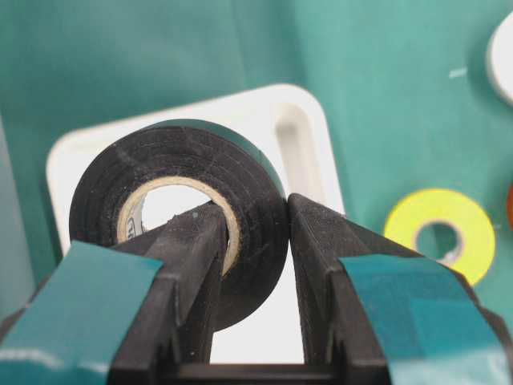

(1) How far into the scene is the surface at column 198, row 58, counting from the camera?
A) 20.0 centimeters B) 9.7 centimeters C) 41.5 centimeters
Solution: C)
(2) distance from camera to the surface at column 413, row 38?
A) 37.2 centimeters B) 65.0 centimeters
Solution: A)
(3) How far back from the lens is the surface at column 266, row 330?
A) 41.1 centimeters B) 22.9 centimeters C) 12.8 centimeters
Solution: A)
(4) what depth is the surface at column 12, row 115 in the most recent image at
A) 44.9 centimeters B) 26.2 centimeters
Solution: A)
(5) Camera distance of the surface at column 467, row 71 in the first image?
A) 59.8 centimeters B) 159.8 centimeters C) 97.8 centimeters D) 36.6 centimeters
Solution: D)
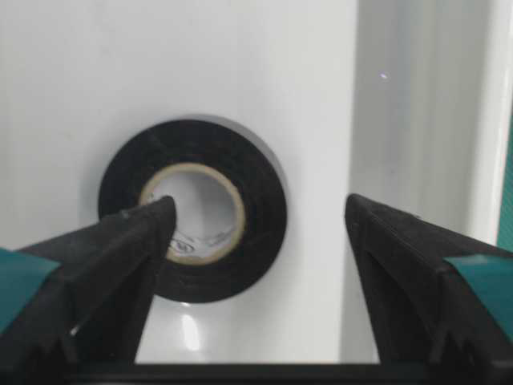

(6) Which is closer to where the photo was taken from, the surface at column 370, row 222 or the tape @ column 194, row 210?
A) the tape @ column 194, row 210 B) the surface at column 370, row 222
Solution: B)
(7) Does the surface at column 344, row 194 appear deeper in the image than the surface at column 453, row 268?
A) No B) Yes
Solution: B)
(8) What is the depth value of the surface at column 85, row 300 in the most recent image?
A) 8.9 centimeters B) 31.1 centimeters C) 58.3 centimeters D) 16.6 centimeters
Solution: A)
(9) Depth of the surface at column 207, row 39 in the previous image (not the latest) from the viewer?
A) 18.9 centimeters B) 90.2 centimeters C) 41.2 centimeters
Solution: C)
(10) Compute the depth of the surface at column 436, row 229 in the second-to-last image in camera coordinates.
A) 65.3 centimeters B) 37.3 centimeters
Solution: B)
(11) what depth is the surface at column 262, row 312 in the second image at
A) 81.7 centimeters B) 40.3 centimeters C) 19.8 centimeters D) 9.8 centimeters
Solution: C)
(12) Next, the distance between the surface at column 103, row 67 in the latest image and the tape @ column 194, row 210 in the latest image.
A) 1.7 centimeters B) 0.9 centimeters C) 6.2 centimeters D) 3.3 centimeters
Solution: C)
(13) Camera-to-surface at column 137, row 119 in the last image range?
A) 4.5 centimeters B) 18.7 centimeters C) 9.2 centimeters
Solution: B)
